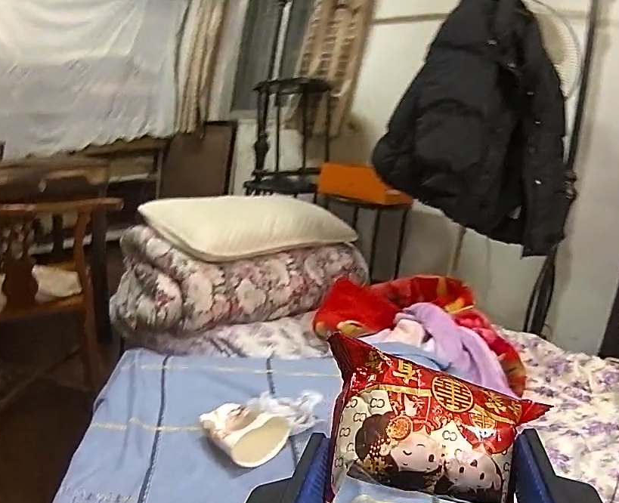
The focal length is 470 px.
Guess how far the spot at (566, 46) is from the lens. Give it in m. Answer in JSON. Answer: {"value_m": 1.20}
The spot at (163, 60) — depth (m)? Answer in JSON. Answer: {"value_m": 3.23}
How distant is the spot at (566, 46) from the spot at (360, 322) (m)? Answer in JSON. Answer: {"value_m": 1.07}
Say the depth of the spot at (413, 175). Give it in m. Answer in JSON. Answer: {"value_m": 1.09}
Tell me if the spot at (184, 177) is farther away than the spot at (360, 322). Answer in JSON. Answer: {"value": true}
Could you check if the spot at (578, 202) is closer to the camera than 0.6 m? Answer in JSON. Answer: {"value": false}
distance camera the spot at (268, 181)
Give it in m. Answer in JSON. Answer: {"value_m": 2.14}
